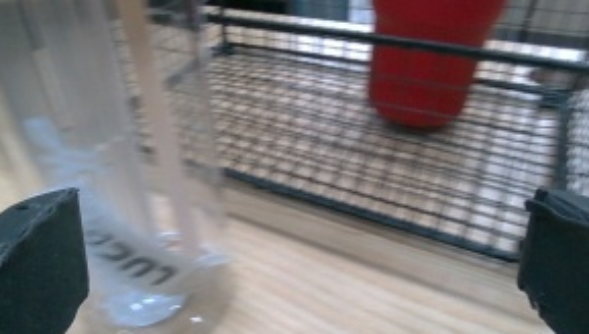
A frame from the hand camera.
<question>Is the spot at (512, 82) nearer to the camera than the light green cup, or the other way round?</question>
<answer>I can't find the light green cup in this picture.</answer>
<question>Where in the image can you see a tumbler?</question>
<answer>(109, 153)</answer>
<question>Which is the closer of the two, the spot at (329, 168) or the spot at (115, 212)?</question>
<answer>The spot at (115, 212), by the look of it.</answer>
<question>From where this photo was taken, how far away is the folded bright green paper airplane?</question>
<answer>I can't see the folded bright green paper airplane here.</answer>
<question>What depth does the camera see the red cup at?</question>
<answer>262 millimetres from the camera.</answer>
